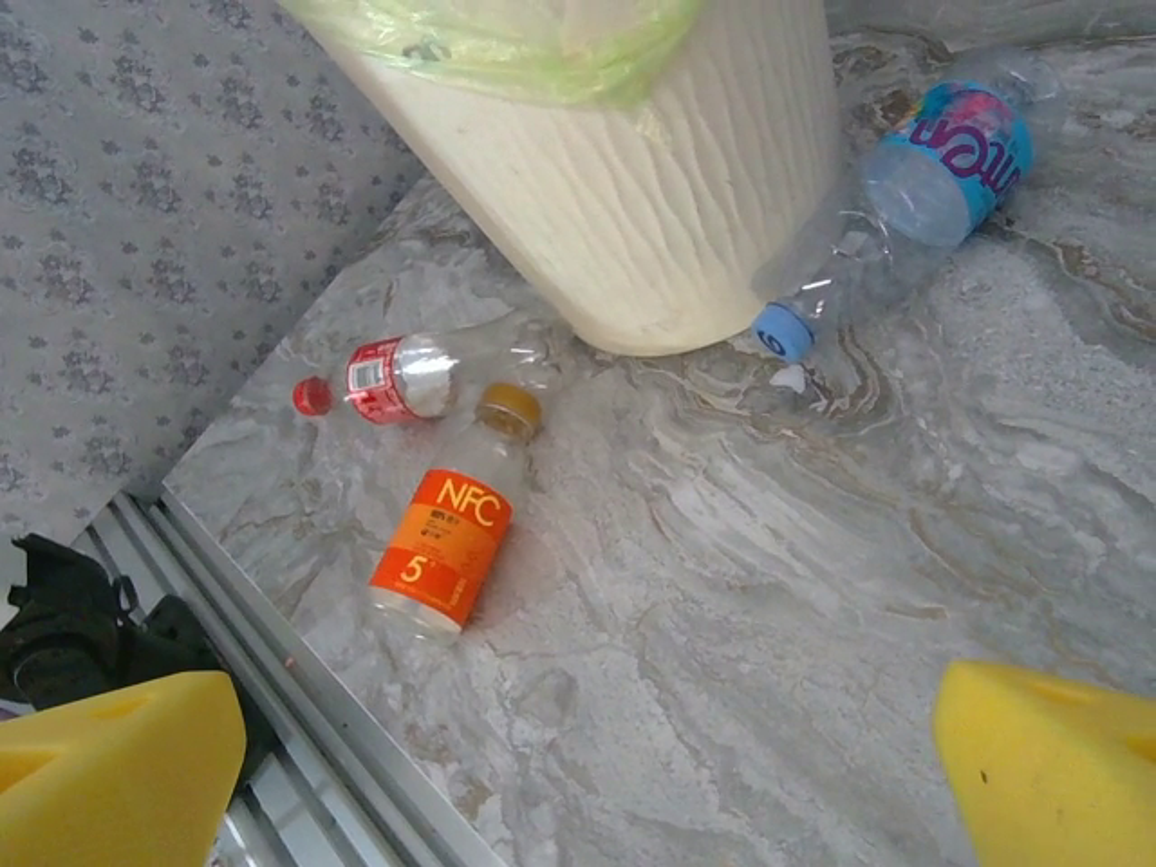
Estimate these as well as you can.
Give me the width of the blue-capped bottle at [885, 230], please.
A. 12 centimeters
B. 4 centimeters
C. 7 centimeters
C
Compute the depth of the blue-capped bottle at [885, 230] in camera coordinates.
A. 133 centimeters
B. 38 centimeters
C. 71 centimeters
B
